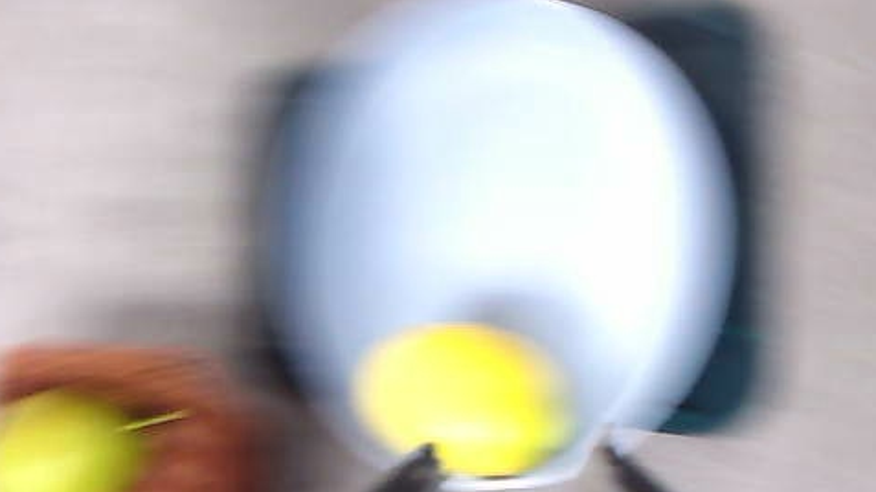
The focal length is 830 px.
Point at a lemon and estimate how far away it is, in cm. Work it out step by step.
Location: (460, 397)
Endpoints: (461, 324), (461, 476)
Size in the image = 476 - 324 = 152 px
Actual size ≈ 5.7 cm
Distance from the camera = focal length * actual size / size in the image = 830 * 5.7 / 152 = 31.1 cm
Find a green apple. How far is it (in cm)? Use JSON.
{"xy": [46, 459], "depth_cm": 40.9}
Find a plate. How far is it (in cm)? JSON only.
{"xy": [524, 140], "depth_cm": 34.7}
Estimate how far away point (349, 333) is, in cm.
37.9
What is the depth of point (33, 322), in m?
0.537
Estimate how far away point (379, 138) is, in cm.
37.5
